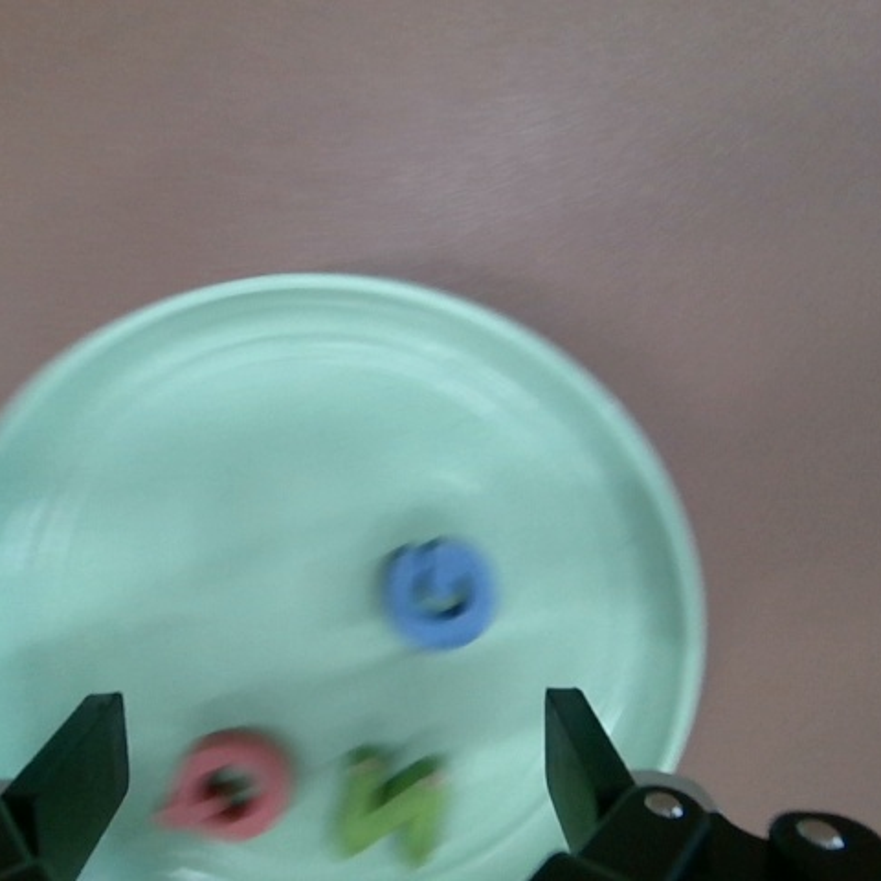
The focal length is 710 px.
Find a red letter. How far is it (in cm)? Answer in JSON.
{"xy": [228, 780], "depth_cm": 20.8}
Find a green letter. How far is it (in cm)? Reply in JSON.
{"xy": [391, 801], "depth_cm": 20.6}
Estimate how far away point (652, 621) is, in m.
0.191
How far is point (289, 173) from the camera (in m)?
0.184
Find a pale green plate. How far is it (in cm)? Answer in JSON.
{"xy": [160, 461], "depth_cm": 19.2}
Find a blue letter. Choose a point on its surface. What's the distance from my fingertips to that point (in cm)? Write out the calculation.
Where the fingertips would meet: pixel (335, 701), depth ≈ 16.4 cm
Blue letter: pixel (437, 591), depth ≈ 19.9 cm
Forward = object depth − fingertip depth = 19.9 − 16.4 = 3.5 cm
Right of the fingertips ≈ 2.6 cm
Down from the fingertips ≈ -1.8 cm
Distance = √(forward² + right² + down²) = √(3.5² + 2.6² + (-1.8)²) = 4.7 cm
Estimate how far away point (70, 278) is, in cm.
18.7
